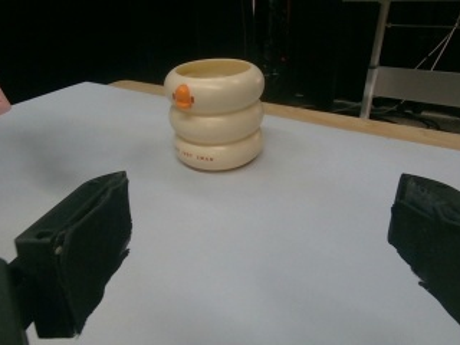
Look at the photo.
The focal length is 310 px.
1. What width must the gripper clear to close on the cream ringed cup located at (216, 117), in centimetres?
9.3 cm
